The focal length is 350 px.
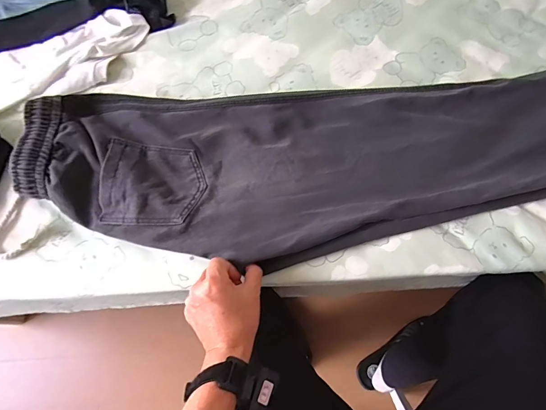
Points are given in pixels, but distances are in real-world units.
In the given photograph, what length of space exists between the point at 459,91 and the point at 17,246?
2.461 feet

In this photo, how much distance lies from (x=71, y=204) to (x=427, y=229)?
1.765 ft

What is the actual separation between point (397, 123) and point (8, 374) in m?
1.255

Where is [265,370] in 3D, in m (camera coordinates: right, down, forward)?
(-0.007, 0.207, 0.434)

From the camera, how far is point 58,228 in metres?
0.593

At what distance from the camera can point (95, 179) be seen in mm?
577

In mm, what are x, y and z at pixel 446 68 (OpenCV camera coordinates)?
(321, -252, 604)

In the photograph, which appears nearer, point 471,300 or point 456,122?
point 456,122

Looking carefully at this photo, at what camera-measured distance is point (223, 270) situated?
0.458 meters

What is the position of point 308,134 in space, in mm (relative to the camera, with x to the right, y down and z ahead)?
(61, -116, 569)

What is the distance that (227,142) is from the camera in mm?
582

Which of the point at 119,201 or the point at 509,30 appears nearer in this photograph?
the point at 119,201

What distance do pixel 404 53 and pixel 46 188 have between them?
64.3cm

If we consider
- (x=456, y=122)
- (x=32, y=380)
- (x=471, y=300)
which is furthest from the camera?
(x=32, y=380)

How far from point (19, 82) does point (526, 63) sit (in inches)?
36.58

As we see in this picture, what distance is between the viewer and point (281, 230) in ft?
1.694

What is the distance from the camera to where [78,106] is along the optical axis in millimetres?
624

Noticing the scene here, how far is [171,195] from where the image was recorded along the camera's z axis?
0.550 meters

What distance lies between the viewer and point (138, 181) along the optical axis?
21.81 inches

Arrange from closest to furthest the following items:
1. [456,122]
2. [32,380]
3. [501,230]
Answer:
[501,230] → [456,122] → [32,380]

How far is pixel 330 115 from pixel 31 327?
1115 millimetres

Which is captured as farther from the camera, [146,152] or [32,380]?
[32,380]

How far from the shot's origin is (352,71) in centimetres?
62.8
